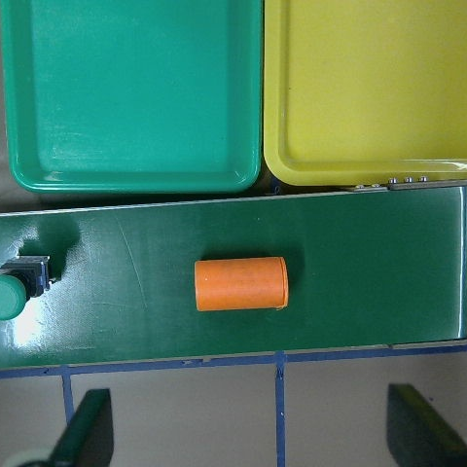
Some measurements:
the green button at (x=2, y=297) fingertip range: 0.277 metres
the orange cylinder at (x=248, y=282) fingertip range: 0.239 metres
